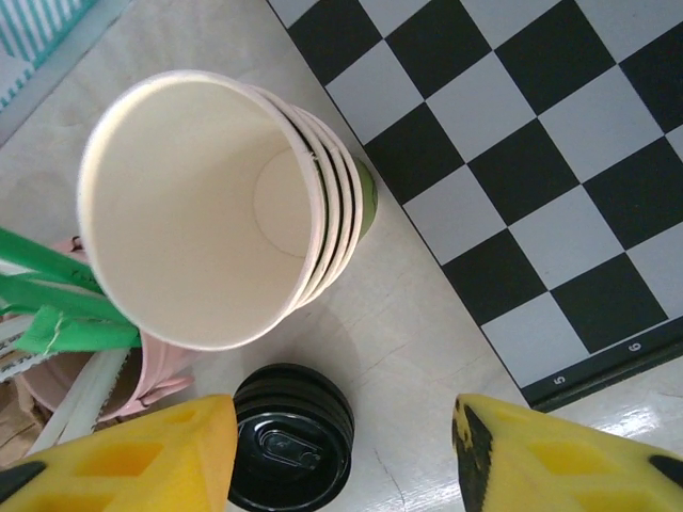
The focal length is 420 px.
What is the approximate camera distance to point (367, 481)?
312mm

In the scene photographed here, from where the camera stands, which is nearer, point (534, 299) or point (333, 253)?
point (333, 253)

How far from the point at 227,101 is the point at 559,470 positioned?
141 mm

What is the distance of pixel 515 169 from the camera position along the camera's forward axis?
0.213 meters

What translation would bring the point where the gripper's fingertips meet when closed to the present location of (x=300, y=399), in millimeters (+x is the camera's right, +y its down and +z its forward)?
(-24, 53, 167)

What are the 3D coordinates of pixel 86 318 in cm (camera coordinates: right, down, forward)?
(-9.3, 2.3, 15.4)

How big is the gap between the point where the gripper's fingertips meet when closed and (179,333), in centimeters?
7.7

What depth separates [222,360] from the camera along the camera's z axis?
33.1 cm

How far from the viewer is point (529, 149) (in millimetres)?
210

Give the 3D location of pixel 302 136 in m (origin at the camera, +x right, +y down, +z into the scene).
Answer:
(-0.010, -0.037, 0.129)

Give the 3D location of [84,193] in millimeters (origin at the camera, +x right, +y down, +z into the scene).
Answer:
(-87, -22, 143)

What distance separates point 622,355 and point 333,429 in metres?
0.164

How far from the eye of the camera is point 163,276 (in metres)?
0.161

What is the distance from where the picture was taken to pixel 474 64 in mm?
211

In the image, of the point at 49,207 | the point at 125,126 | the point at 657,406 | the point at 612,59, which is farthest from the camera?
the point at 49,207

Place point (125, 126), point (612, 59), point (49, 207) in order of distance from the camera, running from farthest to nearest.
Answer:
point (49, 207)
point (612, 59)
point (125, 126)

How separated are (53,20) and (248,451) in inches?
14.21

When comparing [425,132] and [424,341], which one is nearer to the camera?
[425,132]

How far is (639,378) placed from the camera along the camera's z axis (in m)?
0.249

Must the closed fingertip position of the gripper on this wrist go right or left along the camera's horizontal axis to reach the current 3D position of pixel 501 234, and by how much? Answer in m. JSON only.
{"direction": "right", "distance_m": 0.085}

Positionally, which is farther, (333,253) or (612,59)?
(612,59)

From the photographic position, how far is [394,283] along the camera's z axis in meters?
0.282

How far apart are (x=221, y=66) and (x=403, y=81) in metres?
0.143

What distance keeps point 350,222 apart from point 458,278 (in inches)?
3.57

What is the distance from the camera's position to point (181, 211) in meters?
0.180

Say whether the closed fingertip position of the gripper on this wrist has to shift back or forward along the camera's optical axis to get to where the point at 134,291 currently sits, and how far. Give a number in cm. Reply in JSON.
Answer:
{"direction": "forward", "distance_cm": 5.7}

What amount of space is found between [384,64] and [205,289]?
0.150 meters
